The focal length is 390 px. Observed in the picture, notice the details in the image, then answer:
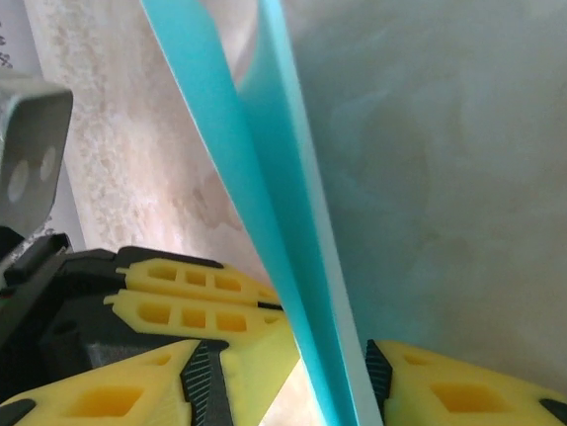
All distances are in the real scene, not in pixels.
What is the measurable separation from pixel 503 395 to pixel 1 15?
74.8cm

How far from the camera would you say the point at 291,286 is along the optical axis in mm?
138

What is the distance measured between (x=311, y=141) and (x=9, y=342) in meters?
0.09

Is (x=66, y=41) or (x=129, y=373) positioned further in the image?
(x=66, y=41)

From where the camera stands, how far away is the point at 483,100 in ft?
0.24

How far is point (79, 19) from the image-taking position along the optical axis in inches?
12.31

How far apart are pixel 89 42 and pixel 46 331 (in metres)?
0.28

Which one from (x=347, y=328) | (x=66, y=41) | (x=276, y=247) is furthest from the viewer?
(x=66, y=41)

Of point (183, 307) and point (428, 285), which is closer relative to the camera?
point (428, 285)

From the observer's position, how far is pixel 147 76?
215mm

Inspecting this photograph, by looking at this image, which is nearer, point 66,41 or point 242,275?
point 242,275

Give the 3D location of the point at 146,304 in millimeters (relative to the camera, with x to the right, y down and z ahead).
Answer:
(-42, 28, 118)

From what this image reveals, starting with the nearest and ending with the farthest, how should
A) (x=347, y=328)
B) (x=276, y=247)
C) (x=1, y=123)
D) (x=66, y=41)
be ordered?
1. (x=1, y=123)
2. (x=347, y=328)
3. (x=276, y=247)
4. (x=66, y=41)

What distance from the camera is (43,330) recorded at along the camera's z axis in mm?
108

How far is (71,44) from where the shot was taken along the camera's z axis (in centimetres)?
36.0

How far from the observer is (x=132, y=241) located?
0.34 m

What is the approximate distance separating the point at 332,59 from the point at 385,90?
0.02 metres

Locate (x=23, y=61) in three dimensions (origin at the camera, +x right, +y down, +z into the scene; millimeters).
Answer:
(-395, -230, 585)

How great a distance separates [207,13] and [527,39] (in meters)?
0.12

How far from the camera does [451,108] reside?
78 mm

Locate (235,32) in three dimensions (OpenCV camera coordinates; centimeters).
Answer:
(-1.7, -6.3, 13.4)

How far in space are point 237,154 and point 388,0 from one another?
0.260ft

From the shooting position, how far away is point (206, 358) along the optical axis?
0.314 feet
